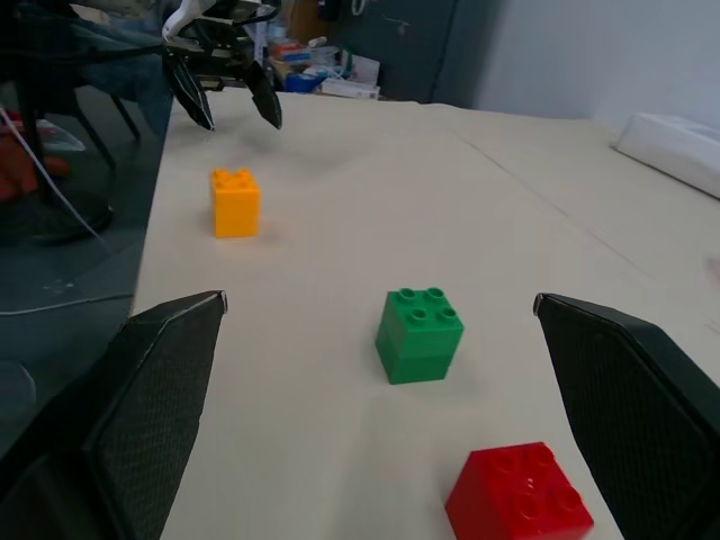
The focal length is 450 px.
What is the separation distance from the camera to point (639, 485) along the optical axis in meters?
0.07

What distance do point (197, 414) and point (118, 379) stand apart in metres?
0.03

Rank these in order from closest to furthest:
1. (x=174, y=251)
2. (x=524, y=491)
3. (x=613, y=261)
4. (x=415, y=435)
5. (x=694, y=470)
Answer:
(x=694, y=470) < (x=524, y=491) < (x=415, y=435) < (x=174, y=251) < (x=613, y=261)

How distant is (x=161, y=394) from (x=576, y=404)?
0.07 metres

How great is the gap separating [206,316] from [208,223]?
0.26m

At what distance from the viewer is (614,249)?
0.40 m

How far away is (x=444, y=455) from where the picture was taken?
193 millimetres

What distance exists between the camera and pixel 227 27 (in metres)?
0.40

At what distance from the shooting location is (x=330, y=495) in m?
0.17

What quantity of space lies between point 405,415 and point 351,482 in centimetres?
4.5

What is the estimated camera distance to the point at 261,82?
428mm

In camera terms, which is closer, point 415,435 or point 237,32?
point 415,435

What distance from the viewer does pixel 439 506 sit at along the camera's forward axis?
0.17m

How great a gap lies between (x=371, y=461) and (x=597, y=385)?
129 mm

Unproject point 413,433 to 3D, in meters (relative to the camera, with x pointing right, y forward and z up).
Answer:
(0.026, 0.201, -0.074)

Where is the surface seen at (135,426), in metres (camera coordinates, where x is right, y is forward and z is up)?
(-0.030, 0.060, -0.022)

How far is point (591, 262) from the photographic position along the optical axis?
36.7 centimetres

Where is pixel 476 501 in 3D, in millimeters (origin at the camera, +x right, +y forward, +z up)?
(41, 152, -80)

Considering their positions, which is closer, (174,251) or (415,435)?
(415,435)

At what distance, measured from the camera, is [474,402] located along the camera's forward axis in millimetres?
223

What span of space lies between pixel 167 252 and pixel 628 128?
73.8cm

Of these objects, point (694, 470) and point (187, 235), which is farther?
point (187, 235)

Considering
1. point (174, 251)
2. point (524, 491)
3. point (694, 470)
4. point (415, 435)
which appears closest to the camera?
point (694, 470)
